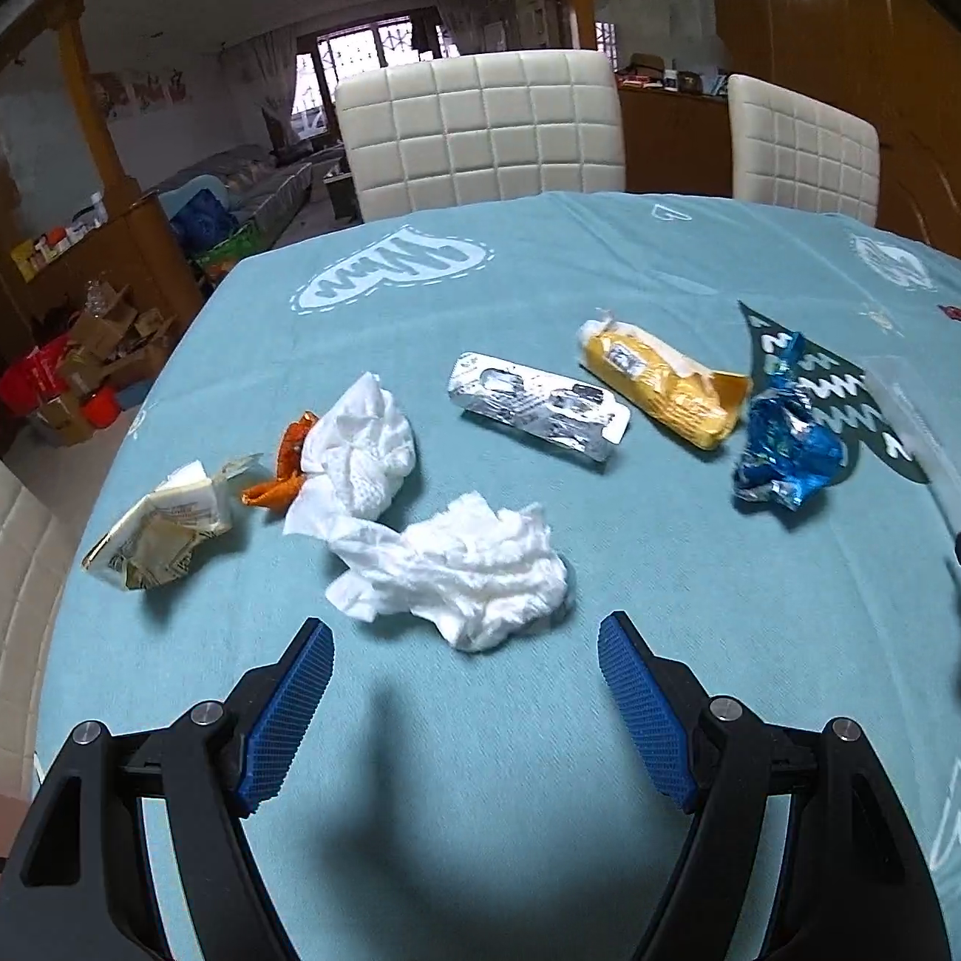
Where in the image do you see a yellow wrapper, and how far from the camera (in mm)? If it isn't there, say 'n/a'.
Answer:
(661, 377), 186 millimetres
Can you see a crumpled white tissue? Reply YES or NO.
Answer:
YES
What is the longest dimension of the silver blister pack? Measure in mm. If it isn't there, say 'n/a'.
Answer:
approximately 82 millimetres
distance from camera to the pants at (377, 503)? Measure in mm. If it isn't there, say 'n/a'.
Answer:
n/a
